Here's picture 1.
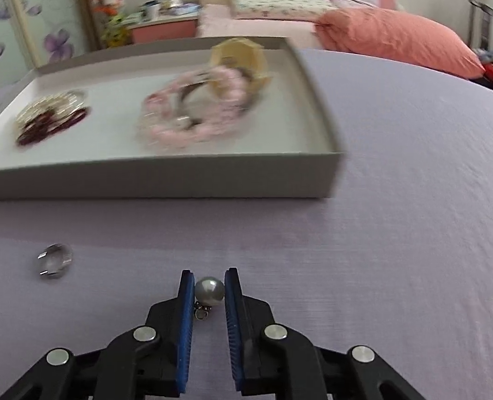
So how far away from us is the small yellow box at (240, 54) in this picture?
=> 25.8 centimetres.
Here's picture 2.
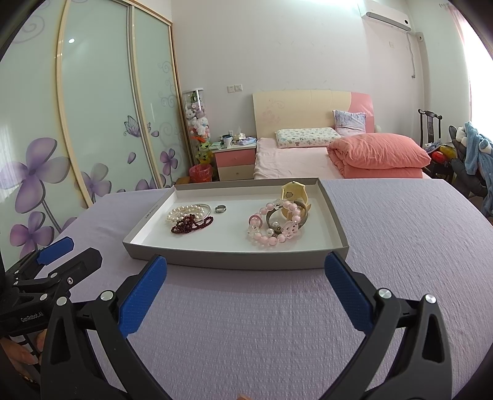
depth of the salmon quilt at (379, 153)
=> 92.7 centimetres.
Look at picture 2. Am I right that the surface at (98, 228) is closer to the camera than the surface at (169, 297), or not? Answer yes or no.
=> No.
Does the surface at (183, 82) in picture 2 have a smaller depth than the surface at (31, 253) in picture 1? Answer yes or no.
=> No.
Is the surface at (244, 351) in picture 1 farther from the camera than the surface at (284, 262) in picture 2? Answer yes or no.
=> No.
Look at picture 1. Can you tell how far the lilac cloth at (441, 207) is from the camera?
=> 17.0 centimetres.
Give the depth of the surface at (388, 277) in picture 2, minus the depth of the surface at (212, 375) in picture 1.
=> 7.2 centimetres.
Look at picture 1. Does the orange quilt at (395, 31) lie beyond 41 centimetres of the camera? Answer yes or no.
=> Yes.
